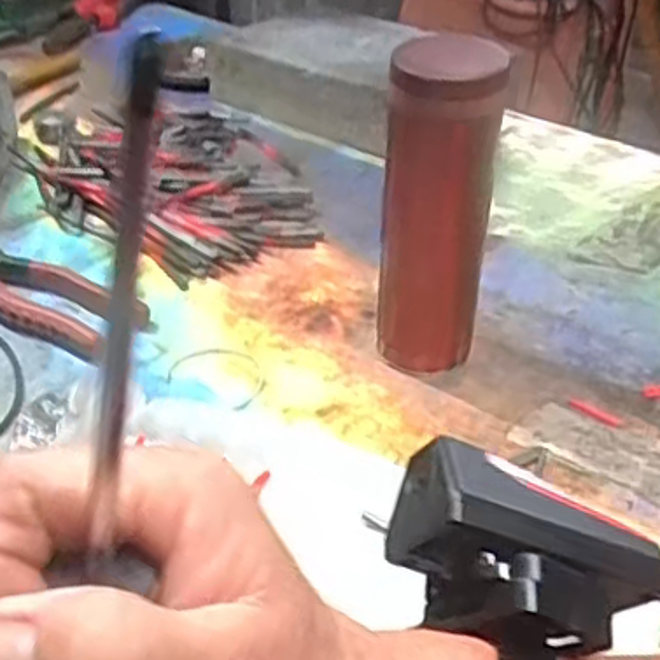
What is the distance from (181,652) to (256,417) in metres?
0.392

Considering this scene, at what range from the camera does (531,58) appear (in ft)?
5.009

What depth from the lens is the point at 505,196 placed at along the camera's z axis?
80.2 cm

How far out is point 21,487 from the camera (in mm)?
174

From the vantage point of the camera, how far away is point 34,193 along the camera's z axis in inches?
30.93

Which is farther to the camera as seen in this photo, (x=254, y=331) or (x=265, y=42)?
(x=265, y=42)

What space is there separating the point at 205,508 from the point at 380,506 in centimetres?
31.7

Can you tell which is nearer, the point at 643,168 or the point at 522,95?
the point at 643,168

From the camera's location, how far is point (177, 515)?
18.5cm

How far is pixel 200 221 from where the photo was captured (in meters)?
0.727

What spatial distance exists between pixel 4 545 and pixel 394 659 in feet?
0.305

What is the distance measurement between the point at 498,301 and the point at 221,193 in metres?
0.231

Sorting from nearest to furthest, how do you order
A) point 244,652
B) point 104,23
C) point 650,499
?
point 244,652
point 650,499
point 104,23

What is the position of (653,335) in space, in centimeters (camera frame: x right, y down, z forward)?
(20.8, 0.4, 63.7)

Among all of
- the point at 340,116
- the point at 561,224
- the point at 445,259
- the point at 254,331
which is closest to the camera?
the point at 445,259

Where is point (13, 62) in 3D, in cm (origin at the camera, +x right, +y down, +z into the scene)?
(-34.5, -29.1, 108.0)

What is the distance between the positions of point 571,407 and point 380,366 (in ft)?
0.382

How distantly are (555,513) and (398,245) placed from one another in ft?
1.089

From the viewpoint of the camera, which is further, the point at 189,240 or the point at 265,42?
the point at 265,42

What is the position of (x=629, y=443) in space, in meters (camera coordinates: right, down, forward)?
(0.167, 0.064, 0.550)

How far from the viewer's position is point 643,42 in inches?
93.26

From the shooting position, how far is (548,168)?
0.848m

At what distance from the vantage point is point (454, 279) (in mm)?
579
